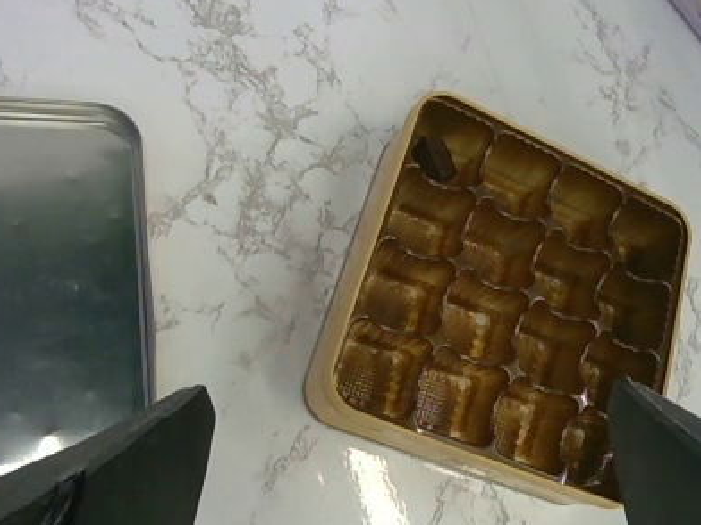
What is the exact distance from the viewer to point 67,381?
1.109 ft

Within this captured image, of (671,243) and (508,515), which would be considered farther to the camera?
(671,243)

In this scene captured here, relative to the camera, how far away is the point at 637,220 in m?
0.41

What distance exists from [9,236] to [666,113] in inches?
16.82

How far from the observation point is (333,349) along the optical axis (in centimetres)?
32.6

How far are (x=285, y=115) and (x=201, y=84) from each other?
0.158ft

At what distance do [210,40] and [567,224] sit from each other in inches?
9.14

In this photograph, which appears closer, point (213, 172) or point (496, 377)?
point (496, 377)

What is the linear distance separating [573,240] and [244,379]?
0.20 metres

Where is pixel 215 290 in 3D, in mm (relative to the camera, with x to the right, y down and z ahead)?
(-70, 15, 372)

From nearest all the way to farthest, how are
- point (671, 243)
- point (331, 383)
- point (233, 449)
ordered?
point (331, 383) → point (233, 449) → point (671, 243)

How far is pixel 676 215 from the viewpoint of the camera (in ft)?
1.31

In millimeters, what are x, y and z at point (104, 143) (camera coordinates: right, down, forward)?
(-125, -60, 376)

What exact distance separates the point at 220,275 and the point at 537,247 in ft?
0.57

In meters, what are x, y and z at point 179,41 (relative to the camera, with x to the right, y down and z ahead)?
(-0.094, -0.122, 0.407)

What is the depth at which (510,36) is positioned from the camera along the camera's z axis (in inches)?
18.68

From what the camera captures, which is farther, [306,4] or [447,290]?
[306,4]

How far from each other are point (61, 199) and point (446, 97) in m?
0.20

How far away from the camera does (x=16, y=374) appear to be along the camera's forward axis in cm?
33.4

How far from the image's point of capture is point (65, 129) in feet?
1.23

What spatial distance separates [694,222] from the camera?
0.47 m

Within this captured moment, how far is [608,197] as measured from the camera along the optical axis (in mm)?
400

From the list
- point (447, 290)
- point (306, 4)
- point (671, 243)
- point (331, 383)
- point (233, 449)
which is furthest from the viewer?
point (306, 4)
